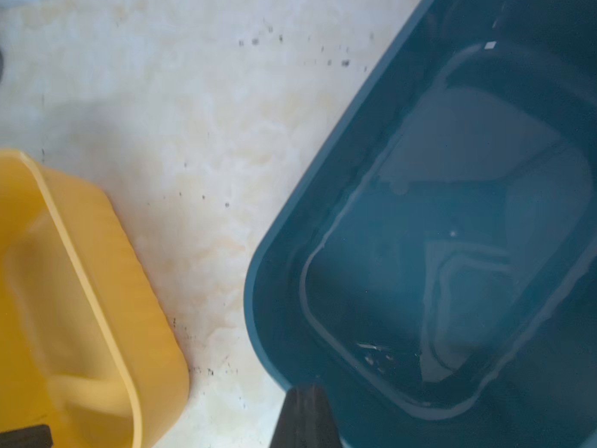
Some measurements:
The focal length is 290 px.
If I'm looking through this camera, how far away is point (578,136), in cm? Around 17.2 centimetres.
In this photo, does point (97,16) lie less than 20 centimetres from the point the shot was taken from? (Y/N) N.
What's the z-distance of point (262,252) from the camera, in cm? Around 14.7 centimetres.
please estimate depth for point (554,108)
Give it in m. Around 0.176 metres.
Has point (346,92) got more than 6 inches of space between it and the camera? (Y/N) Y.
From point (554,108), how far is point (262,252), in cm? Around 19.8 centimetres.
